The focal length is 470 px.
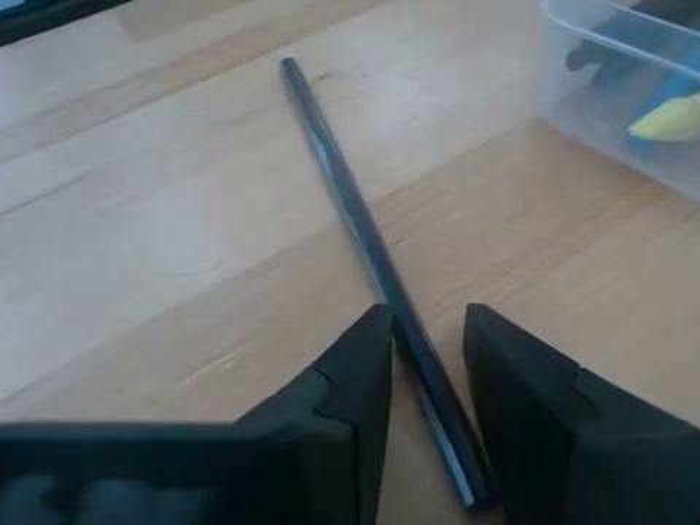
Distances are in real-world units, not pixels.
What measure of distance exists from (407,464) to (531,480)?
0.026 metres

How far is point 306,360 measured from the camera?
10.7 centimetres

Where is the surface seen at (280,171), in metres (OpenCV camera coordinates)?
(-0.020, -0.027, 0.141)

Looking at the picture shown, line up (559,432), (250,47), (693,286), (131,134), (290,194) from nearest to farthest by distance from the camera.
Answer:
(559,432) → (693,286) → (290,194) → (131,134) → (250,47)

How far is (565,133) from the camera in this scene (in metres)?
0.133

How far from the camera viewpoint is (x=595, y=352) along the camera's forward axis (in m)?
0.100

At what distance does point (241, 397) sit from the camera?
10.8cm

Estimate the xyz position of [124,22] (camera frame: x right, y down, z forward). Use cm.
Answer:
(-10.2, -10.9, 22.2)

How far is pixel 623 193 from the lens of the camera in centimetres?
11.9

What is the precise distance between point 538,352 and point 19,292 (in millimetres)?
140

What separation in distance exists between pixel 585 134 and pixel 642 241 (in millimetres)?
37

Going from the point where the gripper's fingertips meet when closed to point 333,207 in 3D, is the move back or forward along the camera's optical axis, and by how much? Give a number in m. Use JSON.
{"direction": "forward", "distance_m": 0.021}

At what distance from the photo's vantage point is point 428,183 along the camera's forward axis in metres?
0.131

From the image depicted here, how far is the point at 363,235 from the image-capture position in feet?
0.394

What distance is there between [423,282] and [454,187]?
0.105ft

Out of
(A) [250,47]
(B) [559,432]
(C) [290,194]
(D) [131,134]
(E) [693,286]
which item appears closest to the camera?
(B) [559,432]

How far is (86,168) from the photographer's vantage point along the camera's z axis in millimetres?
167

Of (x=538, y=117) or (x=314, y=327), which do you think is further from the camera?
(x=538, y=117)

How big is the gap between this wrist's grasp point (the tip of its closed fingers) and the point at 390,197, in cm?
4.3

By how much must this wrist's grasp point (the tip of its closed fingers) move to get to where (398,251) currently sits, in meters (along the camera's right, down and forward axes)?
(-0.006, -0.021, 0.010)

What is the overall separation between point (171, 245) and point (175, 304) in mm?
21

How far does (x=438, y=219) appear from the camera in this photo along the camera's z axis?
0.123 m

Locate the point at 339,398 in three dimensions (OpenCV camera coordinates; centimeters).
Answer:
(-0.1, 1.9, 6.7)

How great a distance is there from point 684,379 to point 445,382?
0.050m

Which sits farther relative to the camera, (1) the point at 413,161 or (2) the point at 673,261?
(1) the point at 413,161

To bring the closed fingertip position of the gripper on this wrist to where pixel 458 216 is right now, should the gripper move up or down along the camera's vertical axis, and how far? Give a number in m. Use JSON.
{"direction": "up", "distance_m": 0.031}

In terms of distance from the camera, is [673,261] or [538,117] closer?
[673,261]
